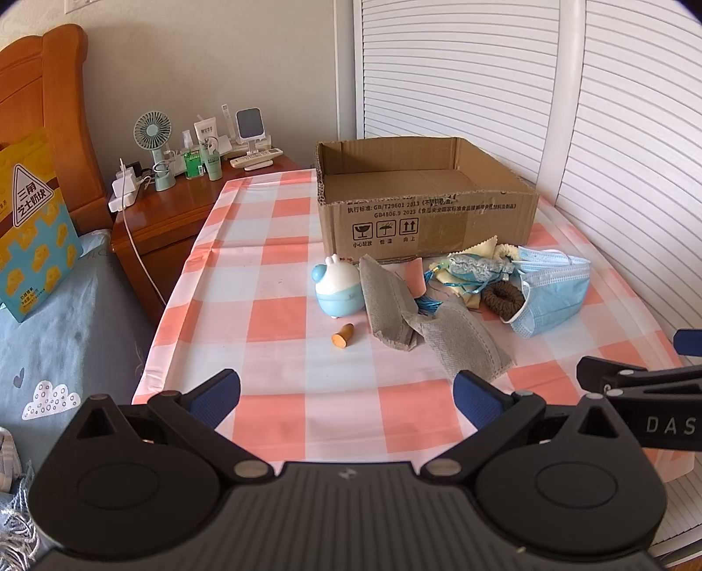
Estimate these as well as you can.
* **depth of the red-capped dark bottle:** Red-capped dark bottle not found.
* **blue-and-white round toy position in the image:** <336, 286>
* **the open cardboard box at <421, 211> distance to camera:** 13 inches.
* **depth of the surface at <496, 301>:** 11 inches.
